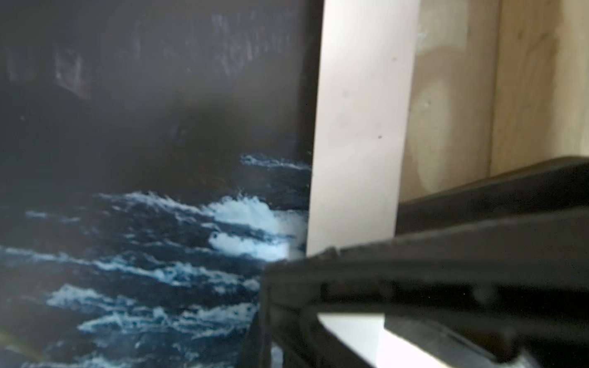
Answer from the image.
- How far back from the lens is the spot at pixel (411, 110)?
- Looks like 4 inches.
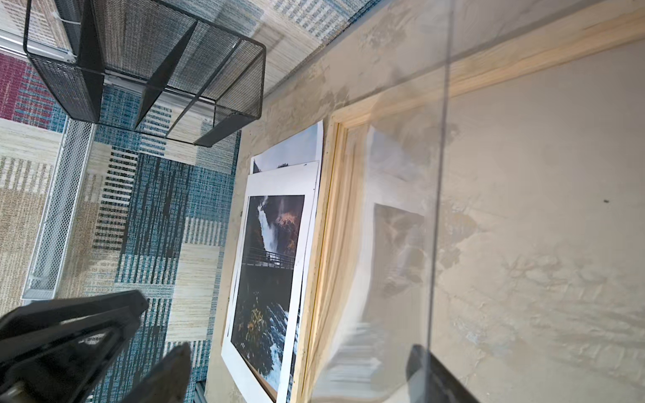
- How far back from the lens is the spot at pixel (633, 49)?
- Looks like 7 inches.
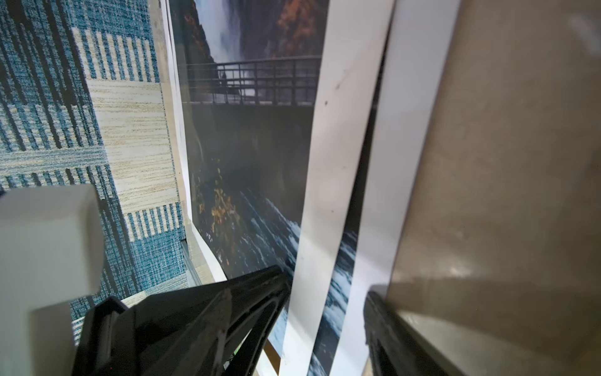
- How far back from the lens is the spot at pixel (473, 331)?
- Looks like 3 inches.
